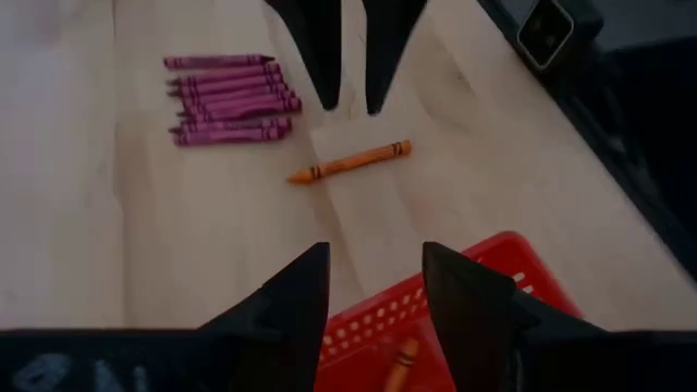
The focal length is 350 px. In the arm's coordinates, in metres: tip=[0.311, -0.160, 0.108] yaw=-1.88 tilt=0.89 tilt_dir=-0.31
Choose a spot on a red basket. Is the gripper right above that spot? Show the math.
Red basket: at (366, 332)
Spot straight below the gripper: (373, 310)
Gap right in the image ≈ -0.002 m
Gap up in the image ≈ -0.004 m
Image right, in the arm's axes = (cos(yaw), sin(yaw)) = (cos(-1.88), sin(-1.88)) = (-0.304, -0.953)
Image up, in the arm's axes = (-sin(yaw), cos(yaw)) = (0.953, -0.304)
Move = gap right * image right + gap up * image up = -0.002 * (-0.304, -0.953) + (-0.004) * (0.953, -0.304) = (-0.003, 0.003) m
Target = tip + move = (0.311, -0.160) + (-0.003, 0.003) = (0.308, -0.157) m
Length of the move = sqrt((-0.003)^2 + 0.003^2) = 0.004 m
Lined up (within 0.02 m)? 0.004 < 0.02, so yes
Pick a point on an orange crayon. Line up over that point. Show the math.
Orange crayon: at (405, 365)
Spot straight below the gripper: (373, 310)
Gap right in the image ≈ 0.020 m
Gap up in the image ≈ -0.019 m
Image right, in the arm's axes = (cos(yaw), sin(yaw)) = (cos(-1.88), sin(-1.88)) = (-0.304, -0.953)
Image up, in the arm's axes = (-sin(yaw), cos(yaw)) = (0.953, -0.304)
Move = gap right * image right + gap up * image up = 0.020 * (-0.304, -0.953) + (-0.019) * (0.953, -0.304) = (-0.024, -0.013) m
Target = tip + move = (0.311, -0.160) + (-0.024, -0.013) = (0.287, -0.173) m
Length of the move = sqrt((-0.024)^2 + (-0.013)^2) = 0.027 m
Lined up before the move (within 0.02 m)? 0.027 >= 0.02, so no
